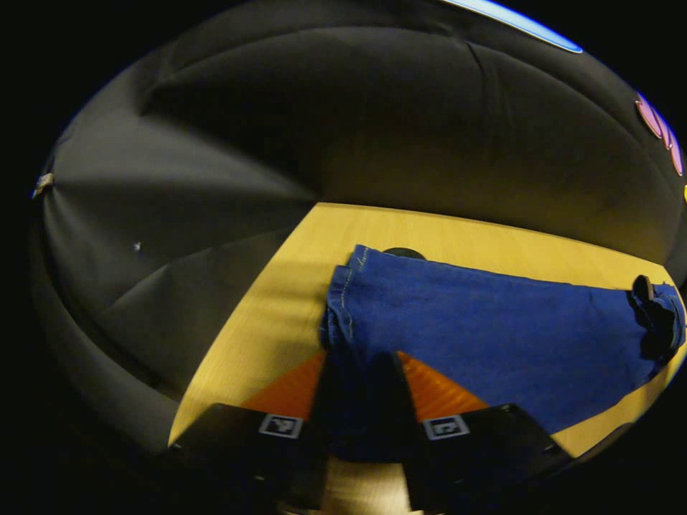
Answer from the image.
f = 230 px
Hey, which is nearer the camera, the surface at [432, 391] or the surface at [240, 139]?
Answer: The surface at [432, 391].
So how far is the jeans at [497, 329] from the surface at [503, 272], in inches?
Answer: Approx. 4.1in.
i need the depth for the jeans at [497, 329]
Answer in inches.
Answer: Approx. 6.5in.
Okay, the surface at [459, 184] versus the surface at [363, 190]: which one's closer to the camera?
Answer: The surface at [459, 184].
